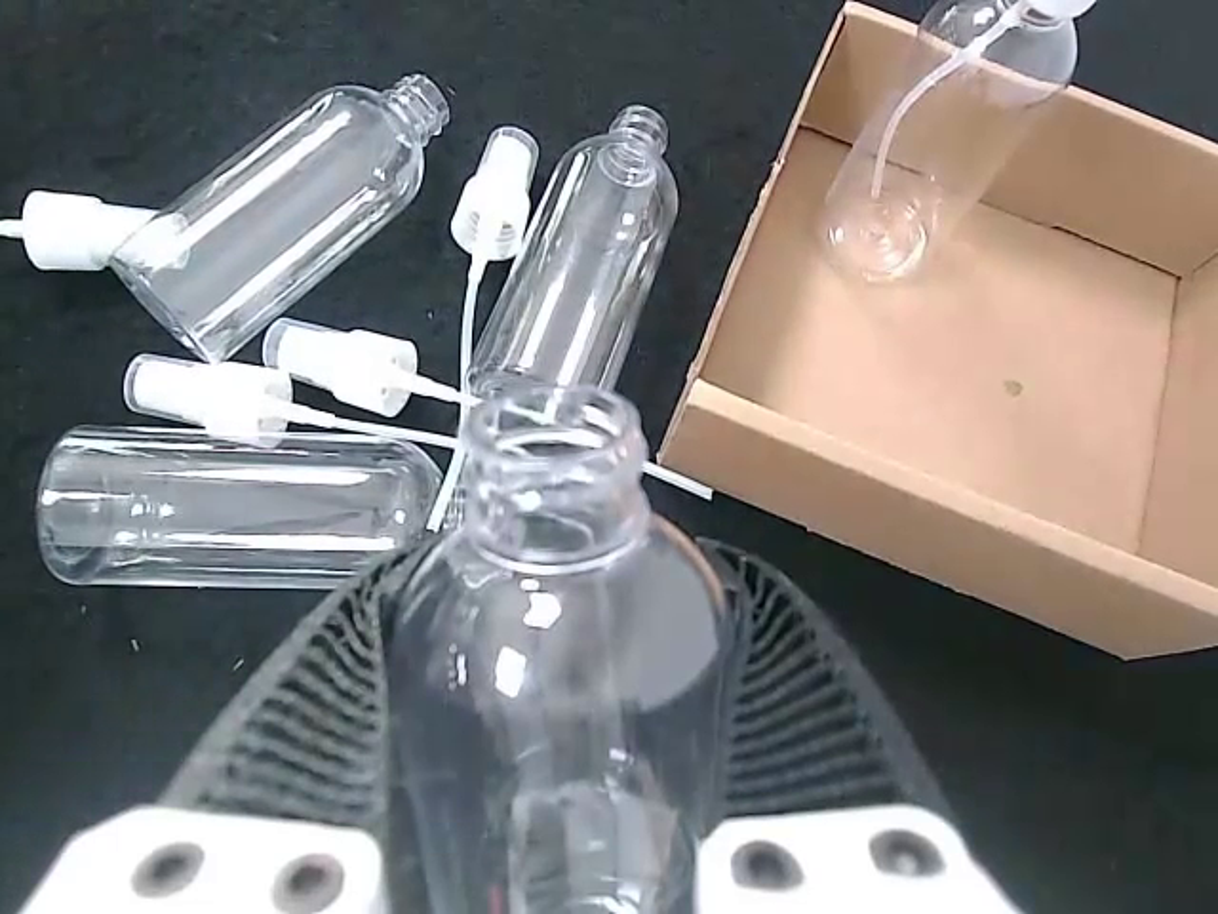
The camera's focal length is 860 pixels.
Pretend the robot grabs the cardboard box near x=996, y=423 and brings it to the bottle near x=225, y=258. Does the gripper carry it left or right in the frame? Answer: Left
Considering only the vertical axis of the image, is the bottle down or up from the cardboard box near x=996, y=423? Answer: Up
